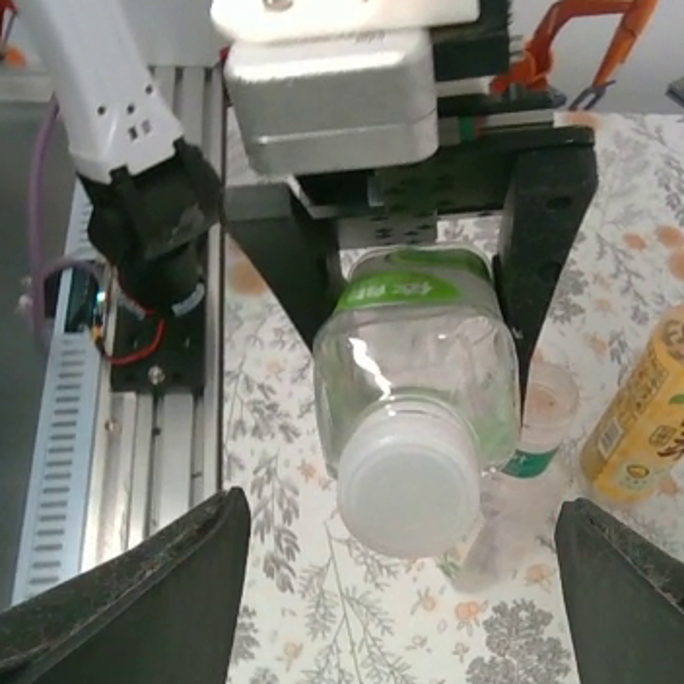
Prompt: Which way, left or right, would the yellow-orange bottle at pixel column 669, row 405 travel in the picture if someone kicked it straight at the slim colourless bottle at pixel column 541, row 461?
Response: Left

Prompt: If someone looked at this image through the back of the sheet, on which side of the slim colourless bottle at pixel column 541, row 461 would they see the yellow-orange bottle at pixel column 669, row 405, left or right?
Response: Left

